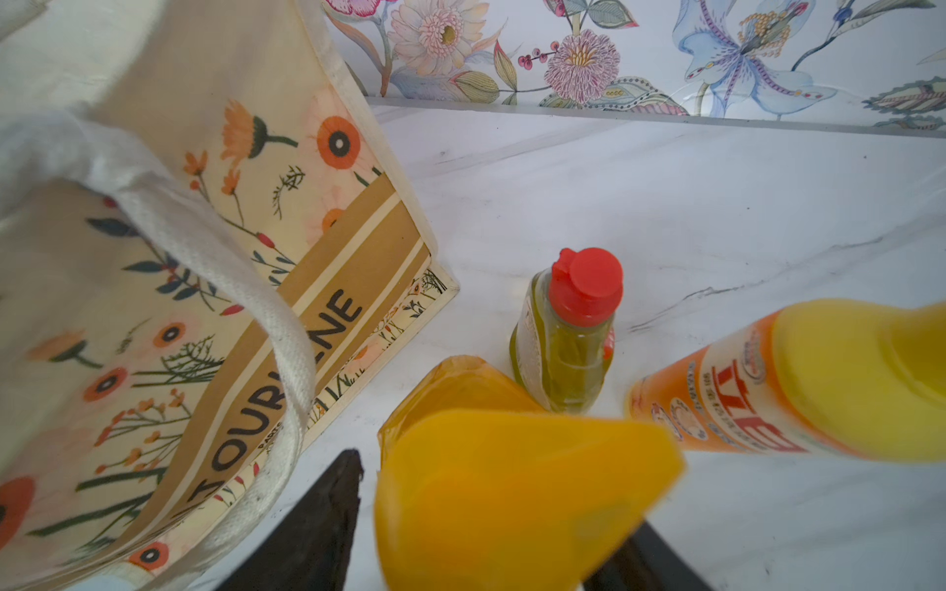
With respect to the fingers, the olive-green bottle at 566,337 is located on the right.
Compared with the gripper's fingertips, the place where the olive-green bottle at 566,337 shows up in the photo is higher.
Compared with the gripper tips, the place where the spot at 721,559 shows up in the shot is lower.
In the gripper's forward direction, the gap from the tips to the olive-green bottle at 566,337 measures 6.8 centimetres.
